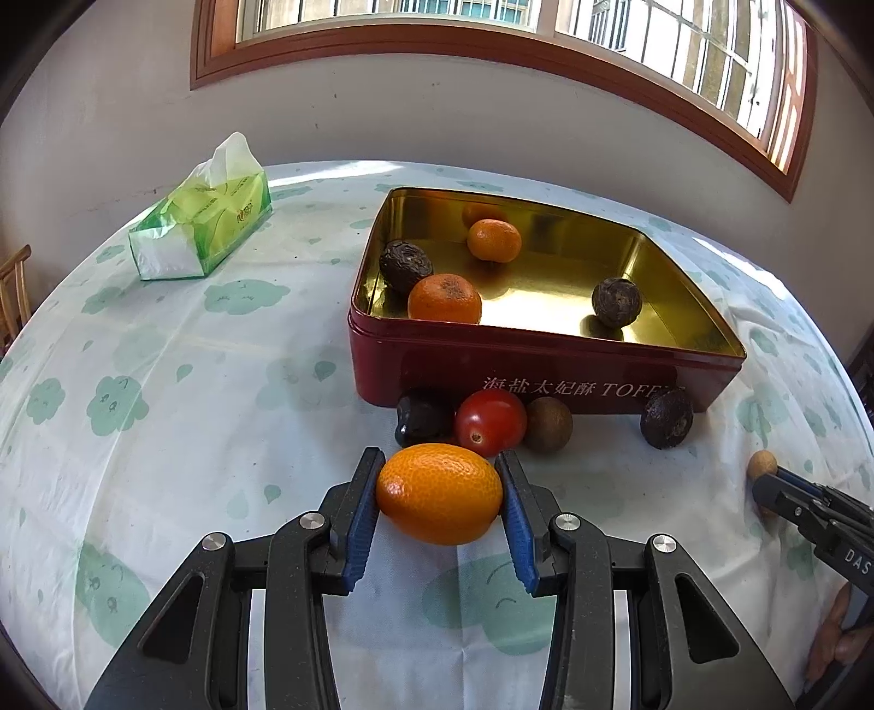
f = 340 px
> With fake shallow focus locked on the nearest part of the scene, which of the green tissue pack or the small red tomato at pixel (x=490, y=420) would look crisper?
The small red tomato.
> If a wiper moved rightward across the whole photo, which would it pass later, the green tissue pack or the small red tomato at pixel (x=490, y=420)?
The small red tomato.
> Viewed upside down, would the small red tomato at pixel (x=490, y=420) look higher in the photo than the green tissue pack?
Yes.
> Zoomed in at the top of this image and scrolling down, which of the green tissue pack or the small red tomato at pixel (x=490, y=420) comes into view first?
The green tissue pack.
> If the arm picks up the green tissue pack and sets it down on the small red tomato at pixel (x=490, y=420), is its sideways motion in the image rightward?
Yes.
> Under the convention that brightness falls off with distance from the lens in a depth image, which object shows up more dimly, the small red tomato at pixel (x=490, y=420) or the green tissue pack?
The green tissue pack.
